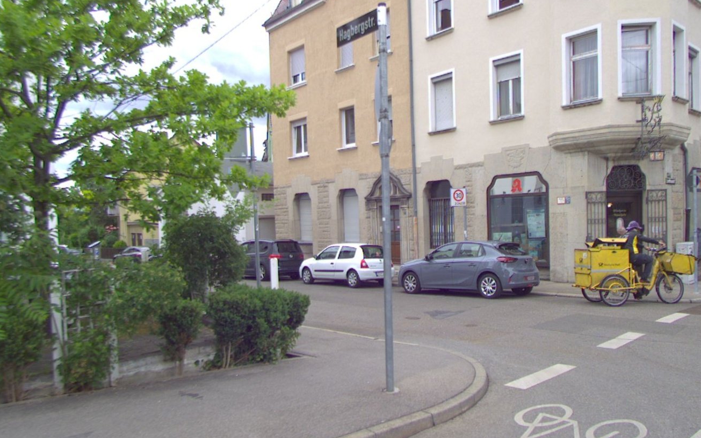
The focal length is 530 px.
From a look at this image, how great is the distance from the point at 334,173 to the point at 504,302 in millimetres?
12648

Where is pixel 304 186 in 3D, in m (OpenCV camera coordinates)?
(-2.17, -1.46, 24.92)

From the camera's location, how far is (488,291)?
1317 cm

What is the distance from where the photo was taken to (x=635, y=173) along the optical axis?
15026 mm

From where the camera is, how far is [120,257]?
195 inches

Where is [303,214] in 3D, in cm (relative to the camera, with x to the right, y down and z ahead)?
(-228, -19, 2569)

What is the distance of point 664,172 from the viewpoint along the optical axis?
588 inches

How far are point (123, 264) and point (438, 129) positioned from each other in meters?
15.2

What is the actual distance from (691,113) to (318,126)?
14007mm

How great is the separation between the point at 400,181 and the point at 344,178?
334 centimetres

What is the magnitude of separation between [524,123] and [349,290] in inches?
285

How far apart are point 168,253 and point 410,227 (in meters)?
12.7

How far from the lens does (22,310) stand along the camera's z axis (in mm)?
4528

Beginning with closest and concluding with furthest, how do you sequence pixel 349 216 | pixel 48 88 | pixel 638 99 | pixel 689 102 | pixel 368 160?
pixel 48 88
pixel 638 99
pixel 689 102
pixel 368 160
pixel 349 216

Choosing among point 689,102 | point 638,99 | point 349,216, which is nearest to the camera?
point 638,99

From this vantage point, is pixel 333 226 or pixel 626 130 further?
pixel 333 226

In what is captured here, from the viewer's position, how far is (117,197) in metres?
5.93

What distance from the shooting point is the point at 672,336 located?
792 cm

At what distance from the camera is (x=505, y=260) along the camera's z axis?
510 inches

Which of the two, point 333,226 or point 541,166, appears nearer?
point 541,166

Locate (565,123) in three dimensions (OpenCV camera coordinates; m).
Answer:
(6.03, -2.59, 15.14)

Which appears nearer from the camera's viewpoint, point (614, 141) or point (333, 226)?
point (614, 141)

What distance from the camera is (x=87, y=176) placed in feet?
21.1
